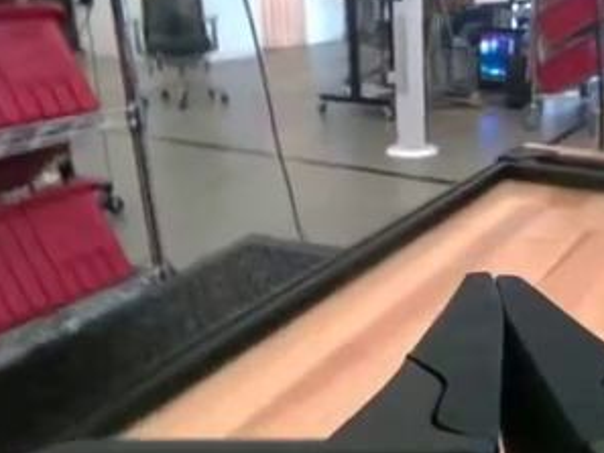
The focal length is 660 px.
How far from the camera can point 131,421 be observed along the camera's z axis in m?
0.409

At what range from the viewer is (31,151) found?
1261mm

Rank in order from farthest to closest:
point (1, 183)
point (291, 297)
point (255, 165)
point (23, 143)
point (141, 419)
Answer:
point (255, 165), point (1, 183), point (23, 143), point (291, 297), point (141, 419)

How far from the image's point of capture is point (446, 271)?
0.526 m

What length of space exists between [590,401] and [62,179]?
1442mm

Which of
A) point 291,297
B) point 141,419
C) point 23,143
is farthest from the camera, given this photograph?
point 23,143

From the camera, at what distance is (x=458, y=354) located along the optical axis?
7.4 cm

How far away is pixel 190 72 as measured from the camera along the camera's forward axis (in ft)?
15.632

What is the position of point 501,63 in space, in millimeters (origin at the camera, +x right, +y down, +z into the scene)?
(1210, -994, 3844)

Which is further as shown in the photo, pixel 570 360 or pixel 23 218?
pixel 23 218

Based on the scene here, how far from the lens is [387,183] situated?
2.906 meters

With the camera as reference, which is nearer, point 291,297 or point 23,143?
point 291,297

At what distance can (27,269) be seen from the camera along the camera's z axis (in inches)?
50.60

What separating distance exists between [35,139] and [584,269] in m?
0.952

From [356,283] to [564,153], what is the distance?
0.336 metres

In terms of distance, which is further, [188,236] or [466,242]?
[188,236]

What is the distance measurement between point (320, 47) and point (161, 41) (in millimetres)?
1077

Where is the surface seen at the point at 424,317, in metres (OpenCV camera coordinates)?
(0.088, 0.065, 0.467)

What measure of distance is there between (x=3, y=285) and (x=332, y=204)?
1.668 m

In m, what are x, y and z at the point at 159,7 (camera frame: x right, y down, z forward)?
(-0.892, -1.422, 4.454)

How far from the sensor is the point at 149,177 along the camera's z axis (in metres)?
1.339

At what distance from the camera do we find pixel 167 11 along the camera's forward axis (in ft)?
14.594

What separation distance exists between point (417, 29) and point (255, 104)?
66.97 inches
